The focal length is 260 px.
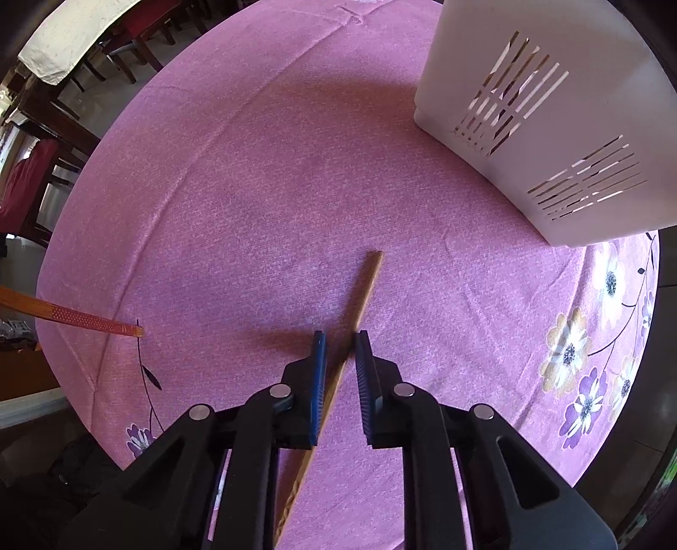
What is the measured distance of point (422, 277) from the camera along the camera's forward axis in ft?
0.429

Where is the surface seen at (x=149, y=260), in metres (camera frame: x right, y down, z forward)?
(-0.119, -0.012, 0.134)

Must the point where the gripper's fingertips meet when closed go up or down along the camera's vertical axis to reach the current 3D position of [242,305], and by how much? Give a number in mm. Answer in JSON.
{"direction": "up", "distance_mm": 23}

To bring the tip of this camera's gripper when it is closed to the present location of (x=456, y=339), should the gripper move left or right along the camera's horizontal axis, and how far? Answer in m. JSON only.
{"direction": "right", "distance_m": 0.064}

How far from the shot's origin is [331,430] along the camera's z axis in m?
0.126

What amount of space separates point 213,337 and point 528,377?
0.634ft

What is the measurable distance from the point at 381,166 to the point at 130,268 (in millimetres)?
173

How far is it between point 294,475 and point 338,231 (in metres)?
0.146

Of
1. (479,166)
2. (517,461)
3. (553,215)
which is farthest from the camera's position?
(479,166)

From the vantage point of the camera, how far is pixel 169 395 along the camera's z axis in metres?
0.128

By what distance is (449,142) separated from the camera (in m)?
0.129

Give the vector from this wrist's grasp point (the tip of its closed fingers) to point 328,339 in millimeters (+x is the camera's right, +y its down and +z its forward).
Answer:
(-5, -6, 0)

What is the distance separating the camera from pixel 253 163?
5.43 inches

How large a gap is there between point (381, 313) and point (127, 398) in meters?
0.186

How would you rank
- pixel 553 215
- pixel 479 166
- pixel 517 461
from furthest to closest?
pixel 479 166, pixel 553 215, pixel 517 461

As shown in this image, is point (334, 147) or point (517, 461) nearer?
point (517, 461)

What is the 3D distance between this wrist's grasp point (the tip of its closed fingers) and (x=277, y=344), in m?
0.032

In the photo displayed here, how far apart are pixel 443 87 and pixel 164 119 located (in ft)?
0.644

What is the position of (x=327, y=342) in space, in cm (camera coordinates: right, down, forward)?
(-0.4, 3.2, 12.9)

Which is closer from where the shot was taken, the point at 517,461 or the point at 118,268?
the point at 517,461

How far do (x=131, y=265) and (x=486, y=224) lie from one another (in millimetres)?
225

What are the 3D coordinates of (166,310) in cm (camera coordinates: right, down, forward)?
(-10.2, 1.9, 13.2)

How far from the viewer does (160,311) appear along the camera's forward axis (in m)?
0.132

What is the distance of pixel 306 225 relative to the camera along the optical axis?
0.134 metres

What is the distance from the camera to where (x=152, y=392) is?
0.421ft

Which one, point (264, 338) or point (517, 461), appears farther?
point (264, 338)

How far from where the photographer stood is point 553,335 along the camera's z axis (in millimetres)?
125
